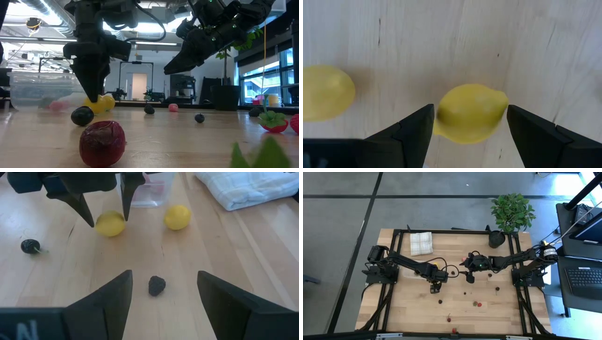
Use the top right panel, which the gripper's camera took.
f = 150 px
[request] What's the distance from my viewpoint to the lemon @ (471, 112)?
1) 2 centimetres
2) 6 centimetres
3) 10 centimetres
4) 4 centimetres
[reply] 3) 10 centimetres
